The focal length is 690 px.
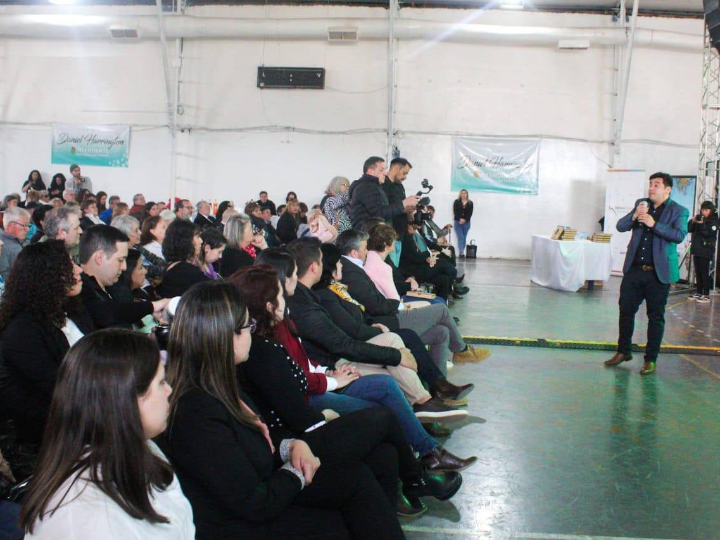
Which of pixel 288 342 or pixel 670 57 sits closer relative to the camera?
pixel 288 342

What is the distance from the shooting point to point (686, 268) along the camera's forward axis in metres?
11.7

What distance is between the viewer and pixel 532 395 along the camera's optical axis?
417cm

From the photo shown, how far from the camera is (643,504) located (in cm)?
266

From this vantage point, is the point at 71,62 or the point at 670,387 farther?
the point at 71,62

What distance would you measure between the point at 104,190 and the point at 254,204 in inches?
220

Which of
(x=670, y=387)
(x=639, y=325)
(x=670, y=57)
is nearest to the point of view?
(x=670, y=387)

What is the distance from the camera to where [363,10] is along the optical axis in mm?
12891

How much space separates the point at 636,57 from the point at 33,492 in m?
13.6

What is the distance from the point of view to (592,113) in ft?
42.7

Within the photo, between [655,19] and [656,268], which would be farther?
[655,19]

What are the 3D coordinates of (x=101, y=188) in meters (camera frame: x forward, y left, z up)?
(13.25, 5.00, 1.56)

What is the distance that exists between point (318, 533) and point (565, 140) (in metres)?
12.4

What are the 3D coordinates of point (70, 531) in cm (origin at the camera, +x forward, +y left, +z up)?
(113, 48, -43)

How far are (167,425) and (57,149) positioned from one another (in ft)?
42.5

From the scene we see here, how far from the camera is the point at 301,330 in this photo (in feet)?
9.99

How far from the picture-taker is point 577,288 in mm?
9379

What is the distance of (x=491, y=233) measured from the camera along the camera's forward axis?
44.5 ft

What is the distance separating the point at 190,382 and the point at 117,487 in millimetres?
531

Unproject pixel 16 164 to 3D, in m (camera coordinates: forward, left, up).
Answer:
(13.17, 6.58, 2.03)

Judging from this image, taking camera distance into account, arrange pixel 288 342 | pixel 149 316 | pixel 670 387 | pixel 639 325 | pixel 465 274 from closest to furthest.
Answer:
pixel 288 342
pixel 149 316
pixel 670 387
pixel 639 325
pixel 465 274

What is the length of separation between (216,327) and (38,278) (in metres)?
0.78

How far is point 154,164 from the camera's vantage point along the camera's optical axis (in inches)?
518
